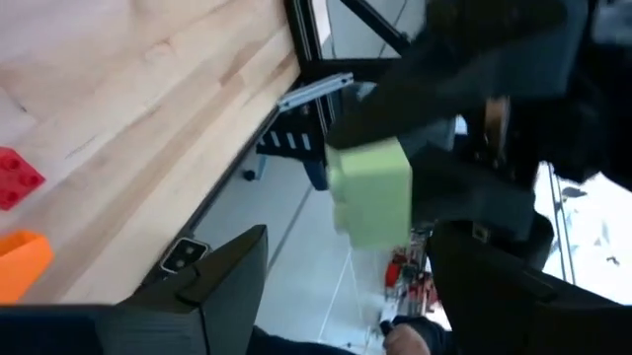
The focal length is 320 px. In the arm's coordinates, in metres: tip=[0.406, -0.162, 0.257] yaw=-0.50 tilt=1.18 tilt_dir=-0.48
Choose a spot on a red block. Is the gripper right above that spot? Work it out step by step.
Red block: pixel (21, 177)
Spot straight below the gripper: (348, 236)
Error right in the picture ≈ 0.022 m (measured parallel to the ground, though from here the point appears left of the landing spot)
Error up in the picture ≈ -0.017 m (measured parallel to the ground, though from here the point appears above the landing spot)
Picture right, in the arm's axes = (cos(yaw), sin(yaw)) = (cos(-0.50), sin(-0.50)) = (0.878, -0.479)
Picture up, in the arm's axes = (-sin(yaw), cos(yaw)) = (0.479, 0.878)
Move = error right × picture right + error up × picture up = 0.022 × (0.878, -0.479) + (-0.017) × (0.479, 0.878) = (0.011, -0.025) m
New position = tip + move = (0.406, -0.162) + (0.011, -0.025) = (0.417, -0.187) m
Distance to move = √(0.011² + (-0.025)²) = 0.027 m
Lined up (within 0.02 m)? 0.027 ≥ 0.02, so no
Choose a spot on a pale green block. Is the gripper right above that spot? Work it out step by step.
Pale green block: pixel (369, 172)
Spot straight below the gripper: (348, 236)
Error right in the picture ≈ -0.006 m (measured parallel to the ground, though from here the point appears right of the landing spot)
Error up in the picture ≈ 0.026 m
Picture right, in the arm's axes = (cos(yaw), sin(yaw)) = (cos(-0.50), sin(-0.50)) = (0.878, -0.479)
Picture up, in the arm's axes = (-sin(yaw), cos(yaw)) = (0.479, 0.878)
Move = error right × picture right + error up × picture up = -0.006 × (0.878, -0.479) + 0.026 × (0.479, 0.878) = (0.007, 0.026) m
New position = tip + move = (0.406, -0.162) + (0.007, 0.026) = (0.413, -0.136) m
Distance to move = √(0.007² + 0.026²) = 0.027 m
Lined up (within 0.02 m)? 0.027 ≥ 0.02, so no
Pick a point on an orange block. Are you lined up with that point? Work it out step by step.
Orange block: pixel (25, 247)
Spot straight below the gripper: (348, 236)
Error right in the picture ≈ 0.007 m (measured parallel to the ground, though from here the point appears left of the landing spot)
Error up in the picture ≈ -0.062 m
Picture right, in the arm's axes = (cos(yaw), sin(yaw)) = (cos(-0.50), sin(-0.50)) = (0.878, -0.479)
Picture up, in the arm's axes = (-sin(yaw), cos(yaw)) = (0.479, 0.878)
Move = error right × picture right + error up × picture up = 0.007 × (0.878, -0.479) + (-0.062) × (0.479, 0.878) = (-0.024, -0.058) m
New position = tip + move = (0.406, -0.162) + (-0.024, -0.058) = (0.382, -0.220) m
Distance to move = √((-0.024)² + (-0.058)²) = 0.063 m
Lined up (within 0.02 m)? 0.063 ≥ 0.02, so no
